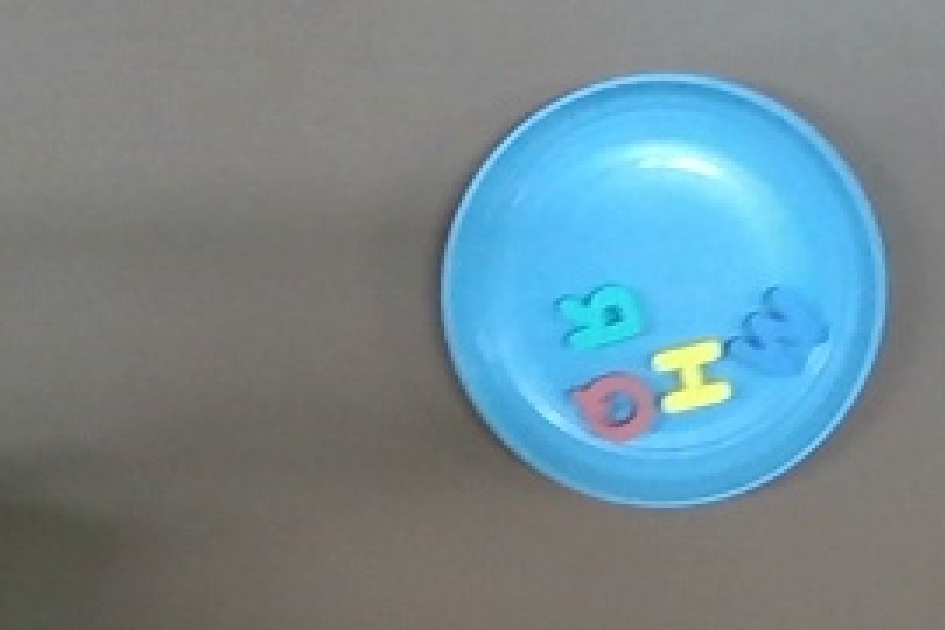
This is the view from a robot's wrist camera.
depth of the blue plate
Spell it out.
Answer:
Sixty-two centimetres.
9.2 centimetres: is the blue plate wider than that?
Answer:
Yes.
